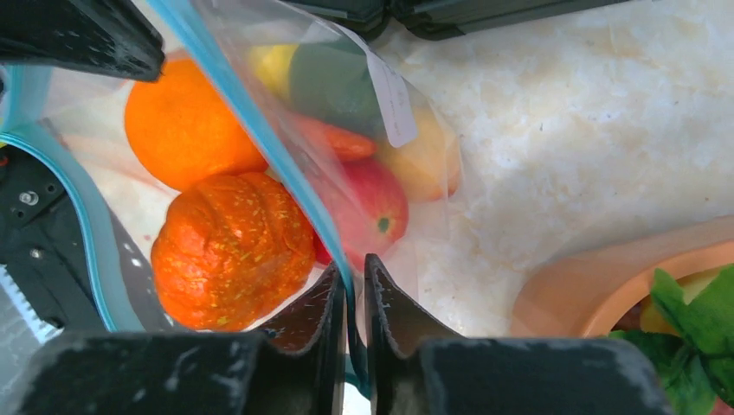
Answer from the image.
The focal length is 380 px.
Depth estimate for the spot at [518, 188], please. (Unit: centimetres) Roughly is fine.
32
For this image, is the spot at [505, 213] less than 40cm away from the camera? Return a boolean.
true
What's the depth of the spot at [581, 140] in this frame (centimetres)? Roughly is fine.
32
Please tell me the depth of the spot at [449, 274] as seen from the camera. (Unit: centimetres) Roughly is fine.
33
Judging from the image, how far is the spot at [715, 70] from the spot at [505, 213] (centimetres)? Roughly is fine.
21
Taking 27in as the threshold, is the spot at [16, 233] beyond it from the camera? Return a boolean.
false
